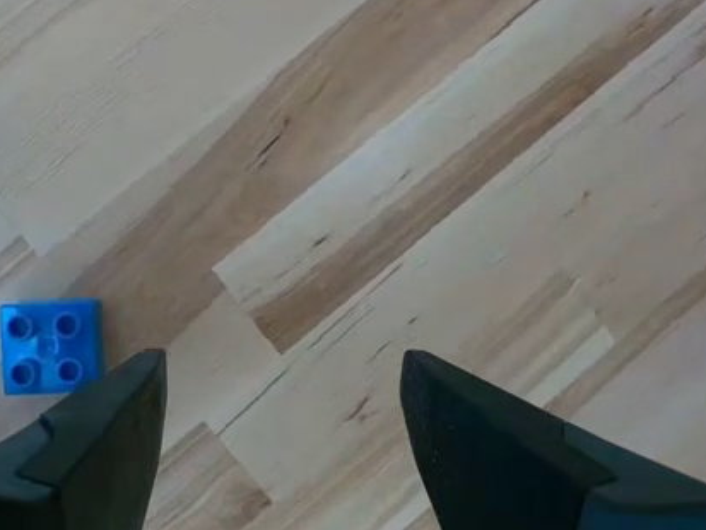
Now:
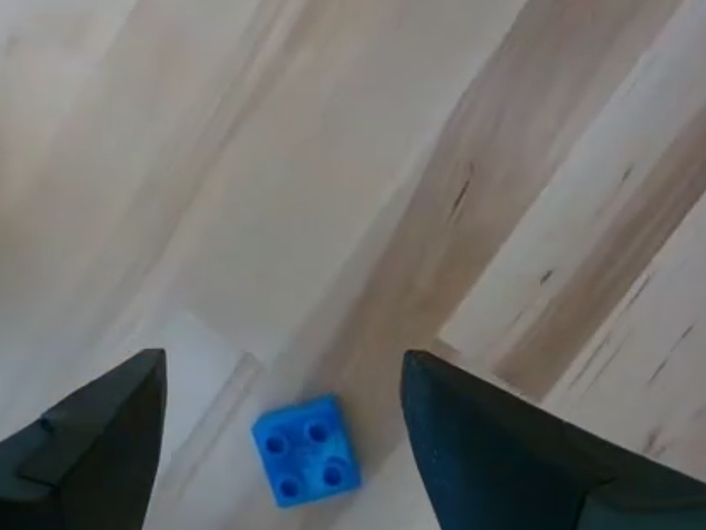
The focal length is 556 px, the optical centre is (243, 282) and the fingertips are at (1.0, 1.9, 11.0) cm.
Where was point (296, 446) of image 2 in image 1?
[39, 334]
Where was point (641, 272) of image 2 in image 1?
[395, 260]
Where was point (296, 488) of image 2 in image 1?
[28, 375]
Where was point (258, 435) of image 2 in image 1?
[4, 315]
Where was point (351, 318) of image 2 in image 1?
[137, 229]
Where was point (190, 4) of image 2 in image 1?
out of view
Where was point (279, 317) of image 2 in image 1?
[67, 208]
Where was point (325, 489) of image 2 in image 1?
[58, 382]
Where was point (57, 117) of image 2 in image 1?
out of view
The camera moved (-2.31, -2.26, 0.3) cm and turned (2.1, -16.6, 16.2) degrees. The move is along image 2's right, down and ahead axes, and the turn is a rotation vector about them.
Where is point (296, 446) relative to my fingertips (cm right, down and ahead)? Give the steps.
Match in image 1: (39, 334)
Lens distortion: small
Corrected for the turn = (39, 334) rotated by (-2.1, 16.6, -16.2) degrees = (230, 381)
Parallax in x = 230 - 296 = -66 px
Pixels from centre = 230 - 243 = -13 px
Depth = (focal length × move right - pixels from centre × move ahead) / parallax = (556 × (-2.31) - (-13) × 0.3) / (-66) = (-1284.36 - (-3.9)) / (-66) = -1280.46 / (-66) = 19.4 cm
Right of the camera = (x - centre x) × depth / focal length = (296 - 243) × 19.4 / 556 = 1.8 cm
Down from the camera = (y - centre y) × depth / focal length = (446 - 282) × 19.4 / 556 = 5.7 cm
Offset = (right, down, depth) - fingertips = (1.8, 5.7, 19.4) - (1.0, 1.9, 11.0) = (0.8, 3.8, 8.4) cm
If I closed now, would that point be between the fingertips? no
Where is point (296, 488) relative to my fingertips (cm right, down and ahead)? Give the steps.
Match in image 1: (28, 375)
Lens distortion: small
Corrected for the turn = (28, 375) rotated by (-2.1, 16.6, -16.2) degrees = (231, 422)
Parallax in y = 422 - 488 = -66 px
Pixels from centre = 422 - 282 = 140 px
Depth = (focal length × move down - pixels from centre × move ahead) / parallax = (556 × (-2.26) - 140 × 0.3) / (-66) = (-1256.56 - 42) / (-66) = -1298.56 / (-66) = 19.7 cm
Right of the camera = (x - centre x) × depth / focal length = (296 - 243) × 19.7 / 556 = 1.9 cm
Down from the camera = (y - centre y) × depth / focal length = (488 - 282) × 19.7 / 556 = 7.3 cm
Offset = (right, down, depth) - fingertips = (1.9, 7.3, 19.7) - (1.0, 1.9, 11.0) = (0.9, 5.4, 8.7) cm
If I closed now, would that point be between the fingertips? no
